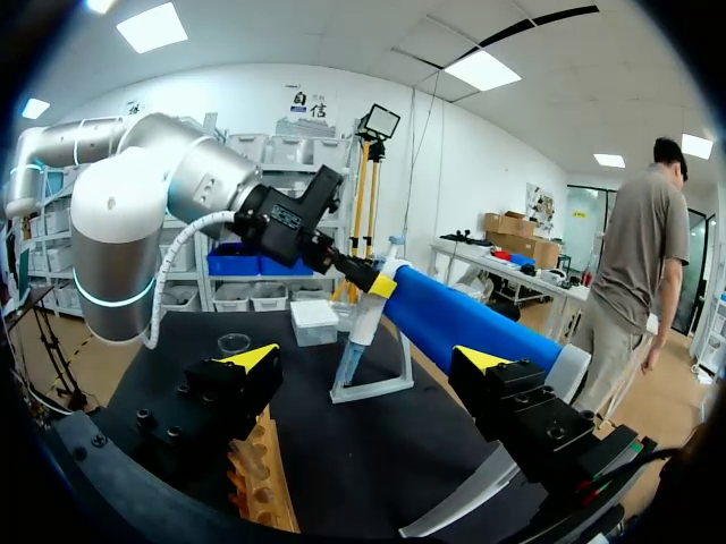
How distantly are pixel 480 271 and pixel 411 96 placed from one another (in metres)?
2.415

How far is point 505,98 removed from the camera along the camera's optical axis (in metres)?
1.981

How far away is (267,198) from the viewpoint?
0.703 feet

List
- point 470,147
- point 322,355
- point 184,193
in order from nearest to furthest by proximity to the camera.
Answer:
point 184,193
point 322,355
point 470,147

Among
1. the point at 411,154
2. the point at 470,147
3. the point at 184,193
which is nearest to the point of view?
the point at 184,193

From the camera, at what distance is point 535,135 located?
2.707 metres

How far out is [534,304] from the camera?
2882mm

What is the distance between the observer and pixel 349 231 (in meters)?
1.880

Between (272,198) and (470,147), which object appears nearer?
(272,198)

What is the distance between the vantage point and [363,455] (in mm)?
271

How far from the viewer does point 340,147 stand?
1.683 metres

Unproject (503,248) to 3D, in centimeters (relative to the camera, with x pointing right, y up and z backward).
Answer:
(182.5, 22.6, -286.8)

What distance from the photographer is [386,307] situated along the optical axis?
0.985 ft

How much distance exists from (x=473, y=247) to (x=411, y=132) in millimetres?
1492

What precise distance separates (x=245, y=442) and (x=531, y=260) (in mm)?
2192

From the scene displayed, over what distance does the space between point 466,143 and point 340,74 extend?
6.028 feet

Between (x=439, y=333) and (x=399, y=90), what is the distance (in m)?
2.930

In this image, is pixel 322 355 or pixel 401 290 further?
pixel 322 355

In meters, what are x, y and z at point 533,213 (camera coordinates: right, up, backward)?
(2.985, 0.934, -3.492)

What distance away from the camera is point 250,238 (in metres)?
0.219

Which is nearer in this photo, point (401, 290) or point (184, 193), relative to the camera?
point (184, 193)

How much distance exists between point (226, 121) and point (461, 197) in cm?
288.4

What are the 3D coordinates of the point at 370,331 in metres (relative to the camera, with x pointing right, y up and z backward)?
(0.003, -0.085, -0.300)
